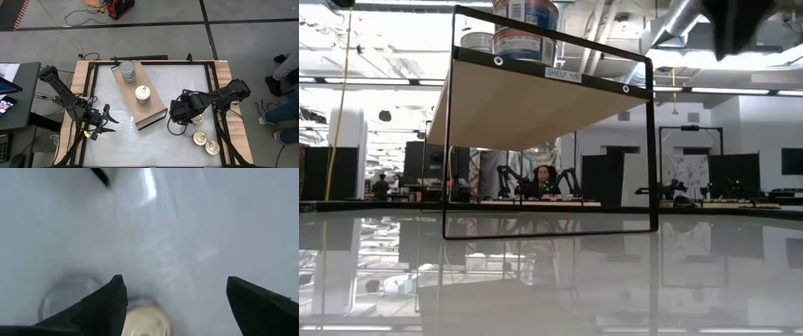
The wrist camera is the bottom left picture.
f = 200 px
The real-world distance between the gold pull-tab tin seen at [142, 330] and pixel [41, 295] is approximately 151 millimetres.
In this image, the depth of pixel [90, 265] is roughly 293 millimetres.
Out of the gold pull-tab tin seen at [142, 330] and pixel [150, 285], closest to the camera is the gold pull-tab tin seen at [142, 330].
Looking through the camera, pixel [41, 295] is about 285 millimetres away.
